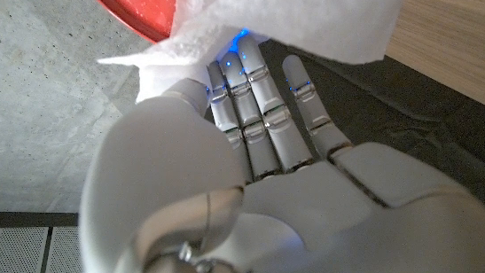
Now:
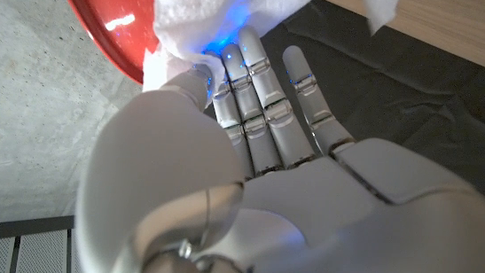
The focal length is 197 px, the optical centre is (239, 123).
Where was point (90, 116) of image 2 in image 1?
[89, 113]
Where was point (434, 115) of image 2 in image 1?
[421, 141]
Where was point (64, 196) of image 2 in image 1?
[51, 191]
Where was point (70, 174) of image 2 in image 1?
[60, 168]
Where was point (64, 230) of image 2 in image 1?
[45, 228]
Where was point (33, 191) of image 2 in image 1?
[20, 183]
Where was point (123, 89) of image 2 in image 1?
[124, 90]
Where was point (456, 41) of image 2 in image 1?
[443, 70]
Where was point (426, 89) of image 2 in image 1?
[414, 114]
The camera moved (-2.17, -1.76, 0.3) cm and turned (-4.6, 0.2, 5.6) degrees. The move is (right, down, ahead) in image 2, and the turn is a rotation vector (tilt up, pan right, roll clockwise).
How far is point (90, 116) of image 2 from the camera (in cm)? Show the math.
Same point in image 1: (89, 113)
Lens distortion: small
Without the rotation = (89, 113) rotated by (4.6, -0.2, -5.6) degrees = (86, 112)
Parallax in x = 86 − 90 = -4 px, too small to triangulate
Estimated depth ≈ 88.3 cm
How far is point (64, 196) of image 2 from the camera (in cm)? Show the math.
Same point in image 1: (51, 191)
Lens distortion: small, but non-square pixels can throw off triangulation
Estimated depth ≈ 107.1 cm
